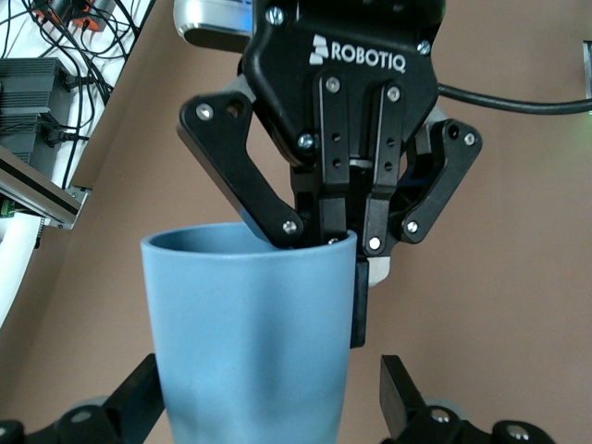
How far away from the viewer does the cup at <249, 333> sit?

113 millimetres.

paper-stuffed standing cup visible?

Nope.

Between the spot at <84, 386> and the spot at <142, 88>, which is further from where the shot was taken?

The spot at <142, 88>.

